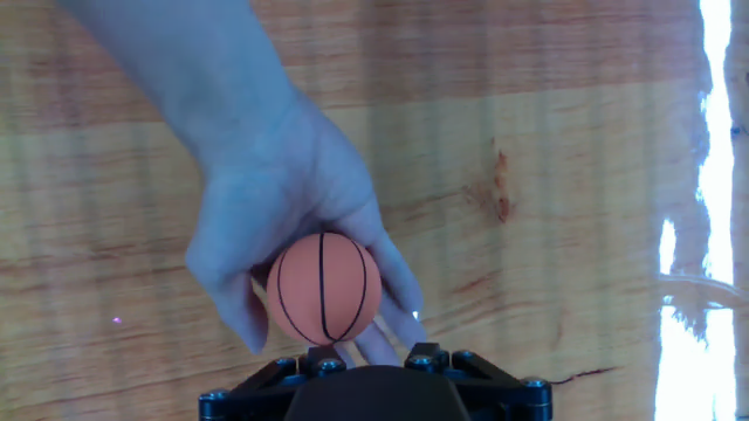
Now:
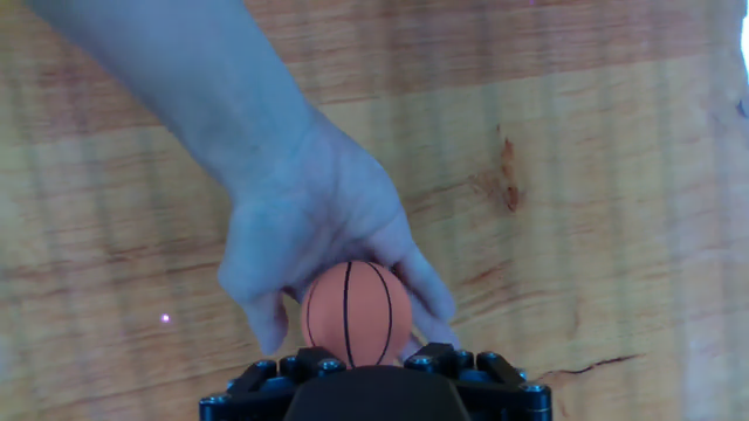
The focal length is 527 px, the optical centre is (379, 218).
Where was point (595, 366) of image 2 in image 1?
[575, 377]
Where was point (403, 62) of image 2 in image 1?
[403, 71]
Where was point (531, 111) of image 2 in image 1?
[525, 126]
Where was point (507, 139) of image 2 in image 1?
[501, 152]
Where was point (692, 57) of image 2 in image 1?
[678, 82]
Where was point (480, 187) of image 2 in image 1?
[473, 198]
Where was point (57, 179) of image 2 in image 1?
[43, 171]
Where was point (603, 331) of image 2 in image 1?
[585, 343]
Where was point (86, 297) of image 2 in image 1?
[66, 294]
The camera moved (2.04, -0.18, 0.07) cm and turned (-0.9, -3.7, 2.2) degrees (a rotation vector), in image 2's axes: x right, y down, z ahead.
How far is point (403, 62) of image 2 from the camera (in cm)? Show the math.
Same point in image 1: (403, 71)
Lens distortion: small
Corrected for the turn = (403, 71) rotated by (0.9, 3.7, -2.2) degrees = (432, 60)
Parallax in x = 432 - 403 = 29 px
Pixels from centre = 432 - 379 = 53 px
Depth = (focal length × move right - pixels from centre × move ahead) / parallax = (527 × 2.04 - 53 × 0.07) / 29 = (1075.08 - 3.71) / 29 = 1071.37 / 29 = 36.9 cm
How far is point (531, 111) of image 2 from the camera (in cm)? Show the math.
Same point in image 1: (525, 126)
Lens distortion: small
Corrected for the turn = (525, 126) rotated by (0.9, 3.7, -2.2) degrees = (559, 109)
Parallax in x = 559 - 531 = 28 px
Pixels from centre = 559 - 379 = 180 px
Depth = (focal length × move right - pixels from centre × move ahead) / parallax = (527 × 2.04 - 180 × 0.07) / 28 = (1075.08 - 12.6) / 28 = 1062.48 / 28 = 37.9 cm
